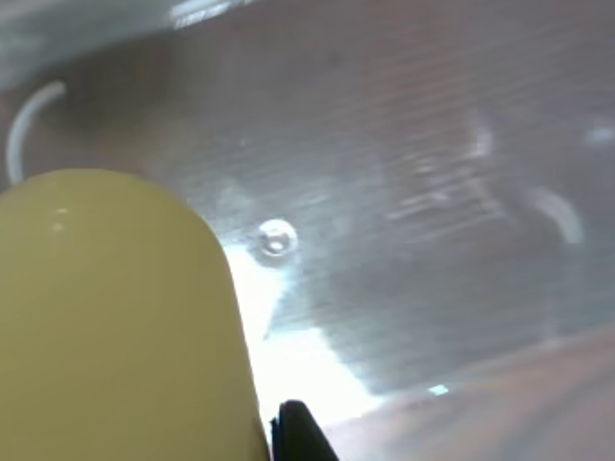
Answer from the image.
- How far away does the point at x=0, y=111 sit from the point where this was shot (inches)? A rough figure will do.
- 7in.
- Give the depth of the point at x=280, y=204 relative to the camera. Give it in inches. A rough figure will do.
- 8in.
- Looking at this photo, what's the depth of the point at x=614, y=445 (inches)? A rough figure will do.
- 10in.
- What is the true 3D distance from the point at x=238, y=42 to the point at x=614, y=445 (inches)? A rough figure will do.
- 9in.
